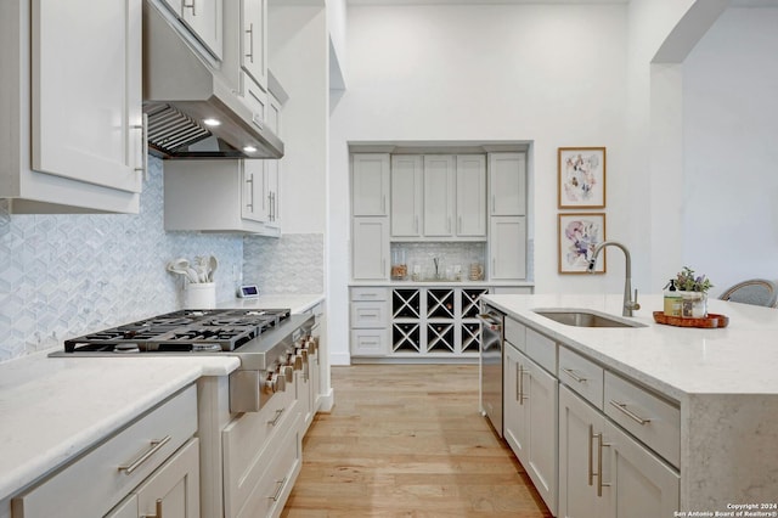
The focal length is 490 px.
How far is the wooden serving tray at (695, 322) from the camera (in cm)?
197.2
